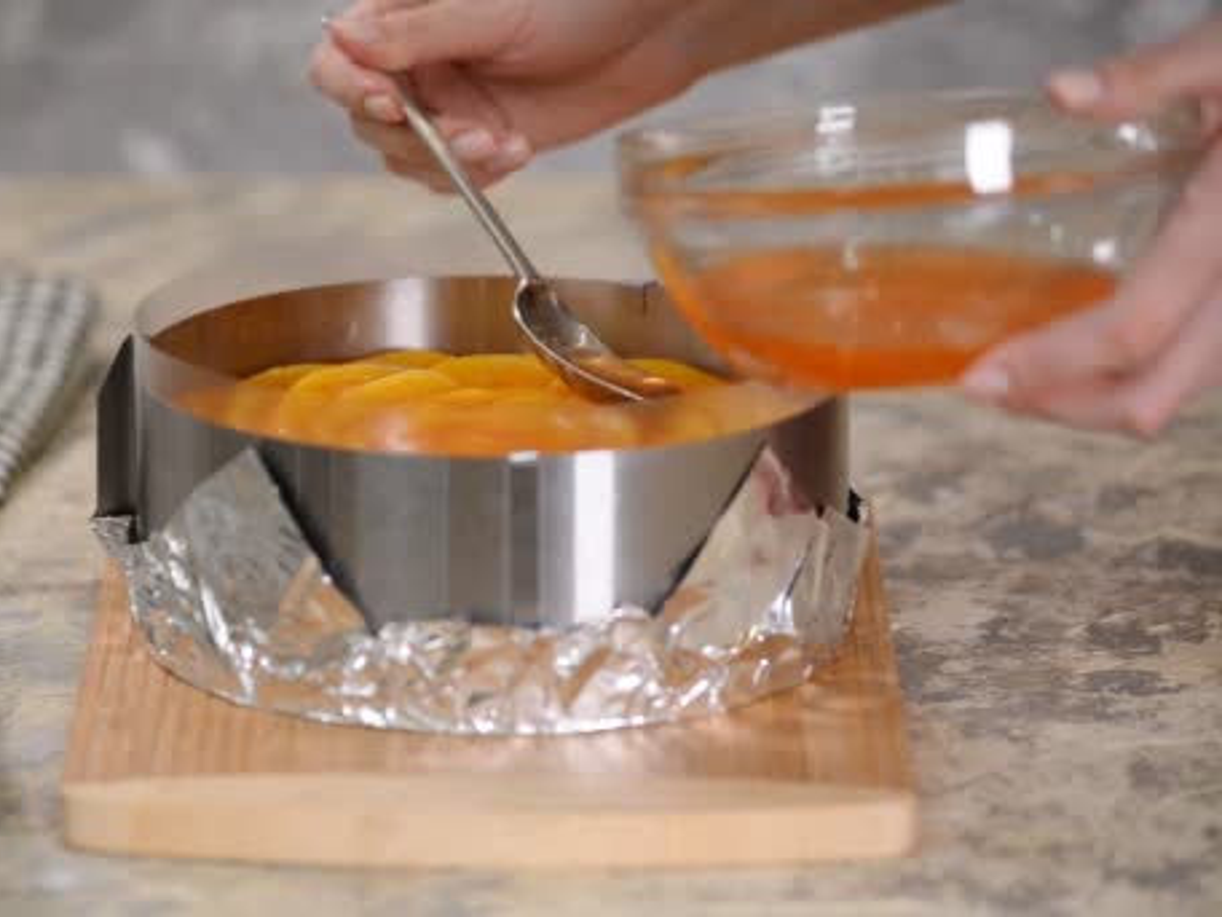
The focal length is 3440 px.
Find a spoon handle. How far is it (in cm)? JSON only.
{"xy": [467, 189], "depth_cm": 103.2}
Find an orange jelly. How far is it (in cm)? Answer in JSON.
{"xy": [475, 406], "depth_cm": 94.5}
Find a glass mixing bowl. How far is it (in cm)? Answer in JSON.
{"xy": [896, 226], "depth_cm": 86.9}
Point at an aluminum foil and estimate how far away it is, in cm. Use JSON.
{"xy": [467, 671], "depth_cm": 91.0}
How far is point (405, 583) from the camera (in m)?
0.909
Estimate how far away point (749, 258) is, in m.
0.886
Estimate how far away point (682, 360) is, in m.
1.044
